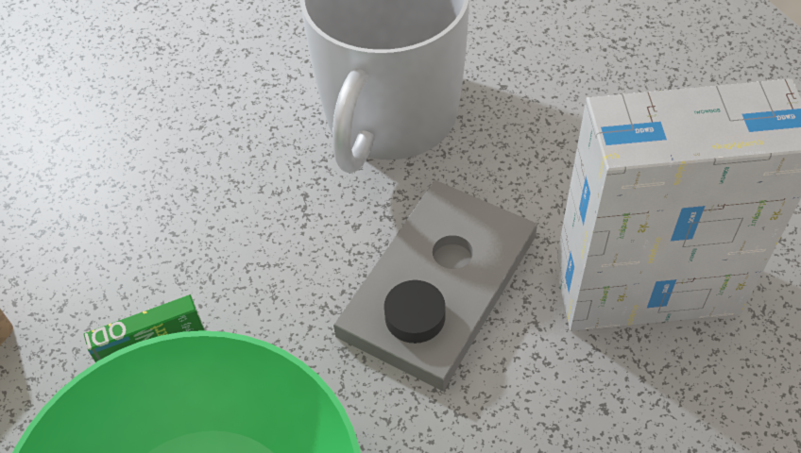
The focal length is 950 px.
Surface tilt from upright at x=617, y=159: 90°
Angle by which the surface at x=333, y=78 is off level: 88°
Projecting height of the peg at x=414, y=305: 0.4 in
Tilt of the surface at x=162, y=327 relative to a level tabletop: 89°
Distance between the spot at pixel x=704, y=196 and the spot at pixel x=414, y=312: 6.0 in
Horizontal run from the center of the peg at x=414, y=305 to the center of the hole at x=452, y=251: 1.7 in
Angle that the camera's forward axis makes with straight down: 35°
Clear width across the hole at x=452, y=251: 0.9 in
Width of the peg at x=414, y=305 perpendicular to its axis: 1.2 in
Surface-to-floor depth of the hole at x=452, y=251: 0.3 in
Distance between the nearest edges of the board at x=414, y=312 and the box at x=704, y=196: 0.7 in
